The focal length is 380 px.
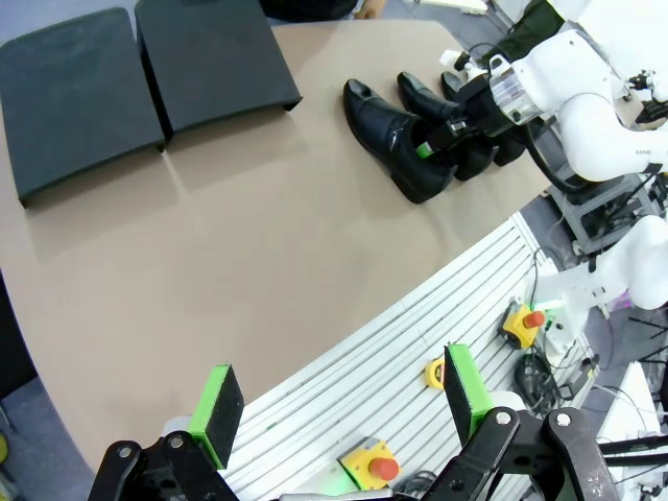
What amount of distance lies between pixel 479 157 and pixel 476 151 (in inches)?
0.48

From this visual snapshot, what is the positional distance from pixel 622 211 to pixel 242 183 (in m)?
2.677

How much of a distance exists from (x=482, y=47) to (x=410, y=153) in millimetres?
3019

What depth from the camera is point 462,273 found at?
2.777 ft

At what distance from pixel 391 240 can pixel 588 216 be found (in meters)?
2.409

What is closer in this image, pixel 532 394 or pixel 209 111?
pixel 209 111

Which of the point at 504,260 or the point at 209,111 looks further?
the point at 504,260

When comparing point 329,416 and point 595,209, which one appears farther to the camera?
point 595,209

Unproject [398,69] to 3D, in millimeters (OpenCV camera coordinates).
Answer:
(143, -429, 793)

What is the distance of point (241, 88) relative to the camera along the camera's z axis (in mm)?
512

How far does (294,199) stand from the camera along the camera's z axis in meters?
0.568

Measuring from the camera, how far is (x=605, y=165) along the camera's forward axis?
0.397 m

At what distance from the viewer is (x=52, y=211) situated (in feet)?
1.339

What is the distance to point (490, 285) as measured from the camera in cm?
87.0

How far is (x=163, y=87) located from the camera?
1.476ft

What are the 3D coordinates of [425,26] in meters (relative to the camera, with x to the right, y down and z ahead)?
(0.257, -0.658, 0.929)

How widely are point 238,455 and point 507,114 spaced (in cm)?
66.1

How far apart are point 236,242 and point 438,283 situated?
1.556 ft

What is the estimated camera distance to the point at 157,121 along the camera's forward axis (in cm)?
44.1

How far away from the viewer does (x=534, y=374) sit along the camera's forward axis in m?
0.810

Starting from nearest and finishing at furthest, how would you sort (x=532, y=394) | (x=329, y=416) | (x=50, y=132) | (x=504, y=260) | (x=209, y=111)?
(x=50, y=132), (x=209, y=111), (x=329, y=416), (x=532, y=394), (x=504, y=260)

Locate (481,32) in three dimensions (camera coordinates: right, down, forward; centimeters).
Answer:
(137.5, -210.3, 295.9)

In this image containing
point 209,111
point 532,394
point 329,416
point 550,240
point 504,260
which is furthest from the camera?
point 550,240
